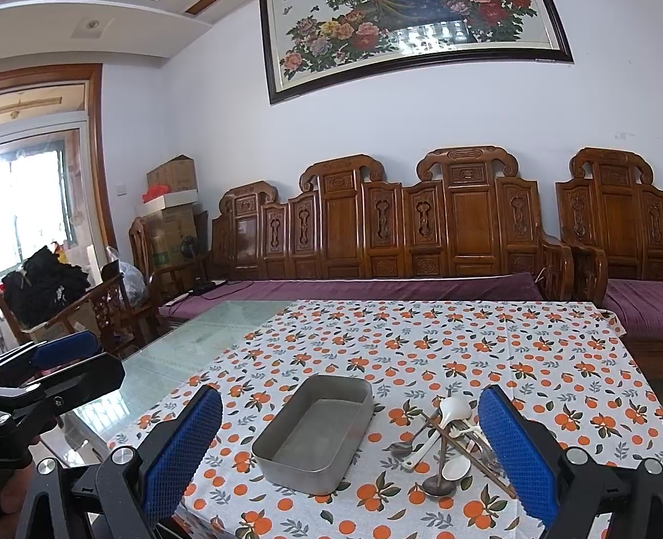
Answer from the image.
Input: Guess how far point [156, 142] is from the lens.
Output: Point [156, 142] sits about 228.0 centimetres away.
Input: Which is farther out, point [153, 425] or point [197, 487]?
Output: It's point [153, 425].
Input: What's the distance from my viewpoint to point [363, 373]?
Output: It's roughly 61.1 centimetres from the lens.
Input: depth from camera for point [345, 194]
Output: 174.8 centimetres.
